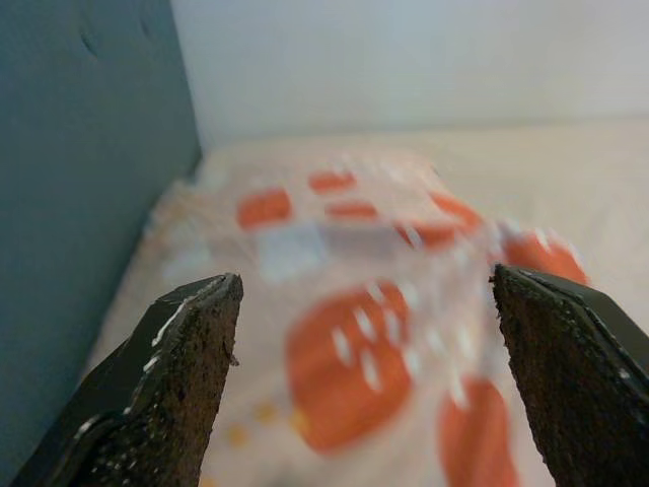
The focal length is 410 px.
depth reading for the pillow seen at x=376, y=305: 23.8 cm
lens-to-spot at pixel x=158, y=28 distance: 66.0 cm
the spot at pixel x=573, y=419 camera distance: 7.2 cm
extra camera distance the spot at pixel x=478, y=76 compared to the spot at pixel x=229, y=252: 60.7 cm
the spot at pixel x=458, y=18 z distance from camera: 84.7 cm
the spot at pixel x=122, y=30 distance to camera: 47.1 cm
the spot at pixel x=367, y=401 camera range: 21.0 cm
